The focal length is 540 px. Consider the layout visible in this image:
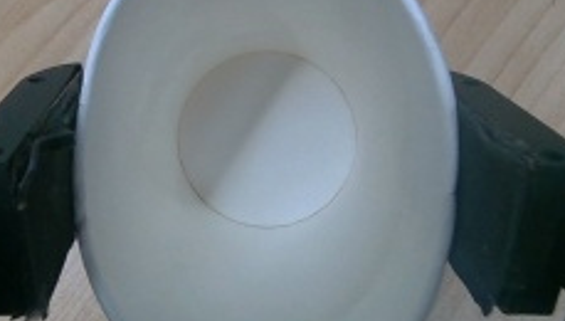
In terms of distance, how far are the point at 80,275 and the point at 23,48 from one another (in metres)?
0.079

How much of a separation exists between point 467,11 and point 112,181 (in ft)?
0.399

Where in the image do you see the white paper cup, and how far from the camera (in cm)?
[260,159], 14.0 cm

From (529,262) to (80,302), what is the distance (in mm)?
138

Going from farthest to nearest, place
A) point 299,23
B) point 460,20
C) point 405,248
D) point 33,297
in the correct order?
point 460,20 → point 299,23 → point 405,248 → point 33,297

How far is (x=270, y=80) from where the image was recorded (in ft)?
0.455

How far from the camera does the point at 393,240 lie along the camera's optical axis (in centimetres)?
10.3

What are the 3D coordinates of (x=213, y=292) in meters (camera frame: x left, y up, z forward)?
(0.014, -0.025, 0.105)

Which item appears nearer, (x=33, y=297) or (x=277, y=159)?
(x=33, y=297)

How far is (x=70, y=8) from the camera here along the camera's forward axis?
171mm

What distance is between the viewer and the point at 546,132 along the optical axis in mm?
83

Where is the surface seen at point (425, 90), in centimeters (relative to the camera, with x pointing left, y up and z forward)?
(-2.4, 1.2, 9.6)

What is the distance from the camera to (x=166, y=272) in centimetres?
10.2

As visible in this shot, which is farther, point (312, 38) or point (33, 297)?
point (312, 38)

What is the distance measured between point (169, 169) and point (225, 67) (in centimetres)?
3.0

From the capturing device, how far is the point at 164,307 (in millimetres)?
95

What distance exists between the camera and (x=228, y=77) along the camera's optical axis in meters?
0.139

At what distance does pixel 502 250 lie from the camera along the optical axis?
0.083 metres
